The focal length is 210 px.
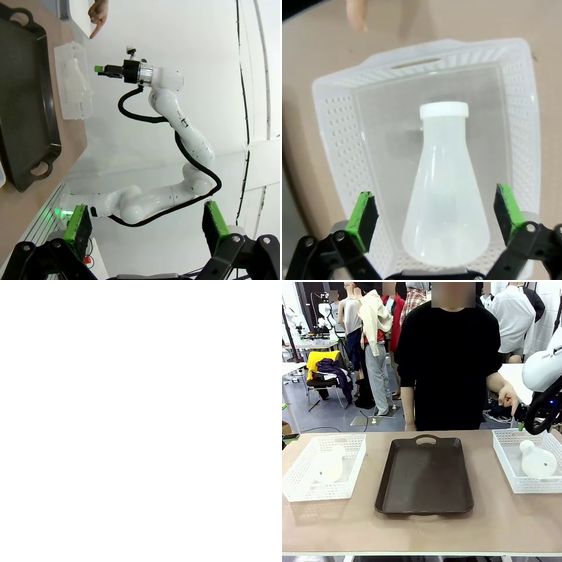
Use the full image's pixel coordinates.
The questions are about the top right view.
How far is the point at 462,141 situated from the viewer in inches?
8.27

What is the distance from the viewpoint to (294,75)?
269 mm

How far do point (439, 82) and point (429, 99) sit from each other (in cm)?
2.5

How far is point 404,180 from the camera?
280 millimetres

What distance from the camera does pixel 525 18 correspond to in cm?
21.6

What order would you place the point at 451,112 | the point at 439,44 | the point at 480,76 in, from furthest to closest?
the point at 480,76 → the point at 451,112 → the point at 439,44

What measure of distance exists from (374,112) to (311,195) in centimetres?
18.1

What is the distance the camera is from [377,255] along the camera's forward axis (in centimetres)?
25.8

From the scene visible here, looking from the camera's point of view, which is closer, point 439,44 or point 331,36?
point 439,44

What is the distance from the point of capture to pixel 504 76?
23.2 centimetres

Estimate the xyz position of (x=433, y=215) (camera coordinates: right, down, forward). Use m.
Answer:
(0.012, 0.076, 0.204)

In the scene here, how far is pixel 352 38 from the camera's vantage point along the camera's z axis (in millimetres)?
249

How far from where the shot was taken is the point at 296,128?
0.940 ft

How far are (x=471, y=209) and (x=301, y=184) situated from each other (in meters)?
0.272

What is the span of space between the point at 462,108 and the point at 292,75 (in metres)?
0.257

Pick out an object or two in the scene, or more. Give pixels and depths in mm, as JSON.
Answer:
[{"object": "white basket", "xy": [518, 116], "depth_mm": 209}]

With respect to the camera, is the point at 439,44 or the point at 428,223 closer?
the point at 439,44

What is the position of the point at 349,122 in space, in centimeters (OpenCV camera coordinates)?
(-8.9, -2.2, 24.8)
